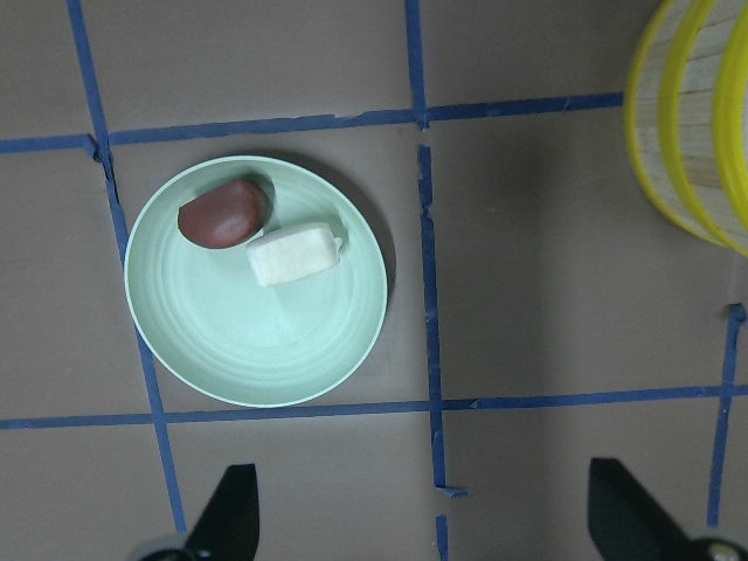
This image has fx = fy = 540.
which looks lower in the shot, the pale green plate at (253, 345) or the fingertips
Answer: The fingertips
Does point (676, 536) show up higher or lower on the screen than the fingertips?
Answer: Lower
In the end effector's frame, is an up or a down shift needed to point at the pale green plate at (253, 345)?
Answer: Down
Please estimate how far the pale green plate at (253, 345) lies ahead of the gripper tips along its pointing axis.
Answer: Approximately 28.3 cm
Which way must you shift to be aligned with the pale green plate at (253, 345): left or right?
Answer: Left
